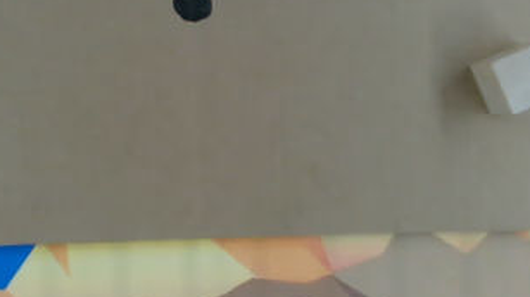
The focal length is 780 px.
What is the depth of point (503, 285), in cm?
44.7
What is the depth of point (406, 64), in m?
0.440
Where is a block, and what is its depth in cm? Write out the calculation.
Location: (518, 80)
Opposite edges: (506, 52), (529, 107)
Size in pixels = √((529 - 506)² + (107 - 52)²) = 60 px
Actual size ≈ 3.1 cm
Distance from the camera = focal length × actual size / size in pixels = 780 × 3.1 / 60 = 40.3 cm
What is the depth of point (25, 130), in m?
0.436
